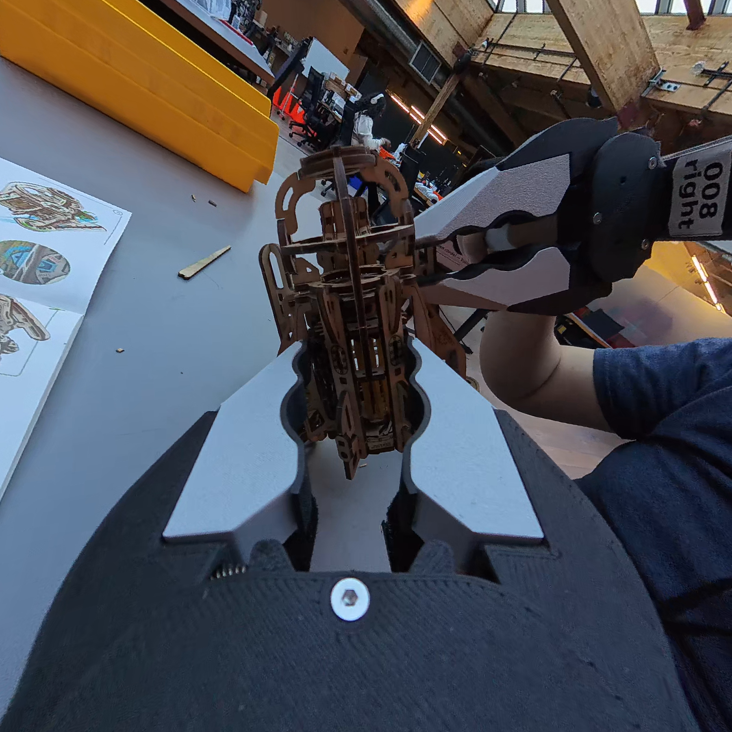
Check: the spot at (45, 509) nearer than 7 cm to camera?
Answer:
no
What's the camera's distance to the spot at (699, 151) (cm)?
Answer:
16.1 cm.
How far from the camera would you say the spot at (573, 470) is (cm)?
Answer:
I'd say 221.0 cm.
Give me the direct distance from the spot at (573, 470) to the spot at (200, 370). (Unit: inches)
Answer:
Approximately 101.9 in.
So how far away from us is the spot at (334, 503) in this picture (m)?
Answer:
Depth: 0.204 m.
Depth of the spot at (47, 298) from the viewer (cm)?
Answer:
The depth is 18.0 cm.
